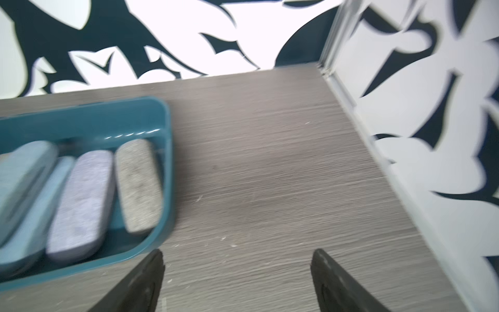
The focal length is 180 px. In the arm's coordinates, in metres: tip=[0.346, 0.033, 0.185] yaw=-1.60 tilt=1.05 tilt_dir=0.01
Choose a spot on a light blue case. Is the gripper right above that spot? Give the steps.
Light blue case: at (40, 155)
Going straight down, the gripper lands at: (251, 272)
Gap right in the picture ≈ -0.304 m
Gap up in the picture ≈ 0.129 m
Picture right, in the arm's axes = (cos(yaw), sin(yaw)) = (cos(-1.60), sin(-1.60)) = (-0.029, -1.000)
Picture up, in the arm's axes = (-sin(yaw), cos(yaw)) = (1.000, -0.029)
Move = gap right * picture right + gap up * picture up = -0.304 * (-0.029, -1.000) + 0.129 * (1.000, -0.029) = (0.138, 0.300) m
New position = tip + move = (0.346, 0.033) + (0.138, 0.300) = (0.484, 0.333) m
Distance to move = sqrt(0.138^2 + 0.300^2) = 0.330 m
Lined up (within 0.02 m)? 0.330 >= 0.02, so no
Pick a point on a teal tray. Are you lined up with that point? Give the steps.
Teal tray: at (89, 127)
Going straight down, the gripper lands at: (251, 272)
Gap right in the picture ≈ -0.297 m
Gap up in the picture ≈ 0.209 m
Picture right, in the arm's axes = (cos(yaw), sin(yaw)) = (cos(-1.60), sin(-1.60)) = (-0.029, -1.000)
Picture up, in the arm's axes = (-sin(yaw), cos(yaw)) = (1.000, -0.029)
Move = gap right * picture right + gap up * picture up = -0.297 * (-0.029, -1.000) + 0.209 * (1.000, -0.029) = (0.218, 0.291) m
New position = tip + move = (0.346, 0.033) + (0.218, 0.291) = (0.564, 0.324) m
Distance to move = sqrt(0.218^2 + 0.291^2) = 0.364 m
Lined up (within 0.02 m)? 0.364 >= 0.02, so no
